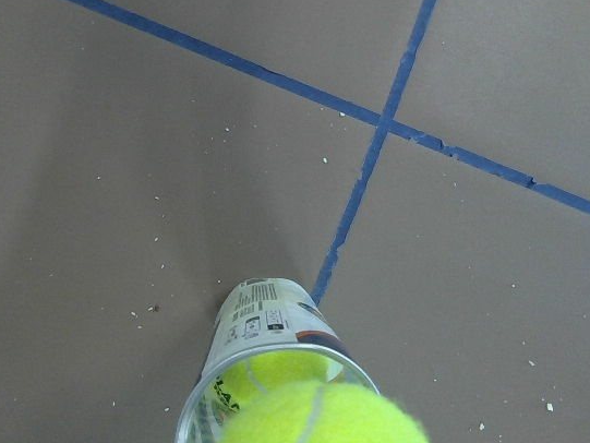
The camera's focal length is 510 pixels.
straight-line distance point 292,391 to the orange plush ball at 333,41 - not found
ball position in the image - 322,435
